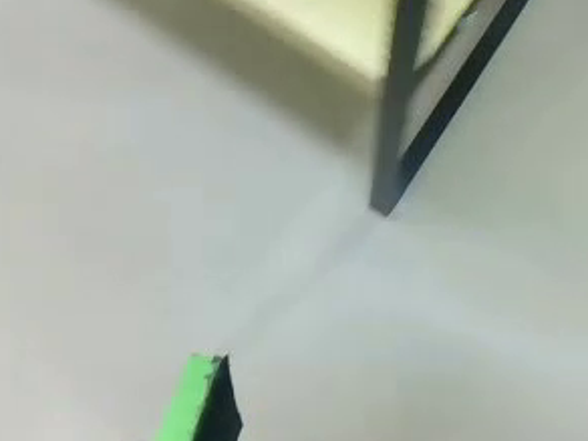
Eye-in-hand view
<question>What's the spatial distance between the spot at (x=141, y=425) and the spot at (x=246, y=367) (mm)? Roughly is fine.</question>
<answer>64mm</answer>
<question>How far does the camera sit from the spot at (x=45, y=168) (mm)? Roughly is fine.</question>
<answer>390mm</answer>
<question>Estimate the distance that separates the spot at (x=125, y=425) and the spot at (x=115, y=77). I need it in mm. Roughly is fine.</question>
<answer>188mm</answer>
<question>Guess how far the spot at (x=125, y=425) is from the lens. I need it in mm. Roughly is fine.</question>
<answer>362mm</answer>
<question>I want to know how far the spot at (x=276, y=97) is from the spot at (x=45, y=168). I need it in mm. Roughly is fine.</question>
<answer>135mm</answer>
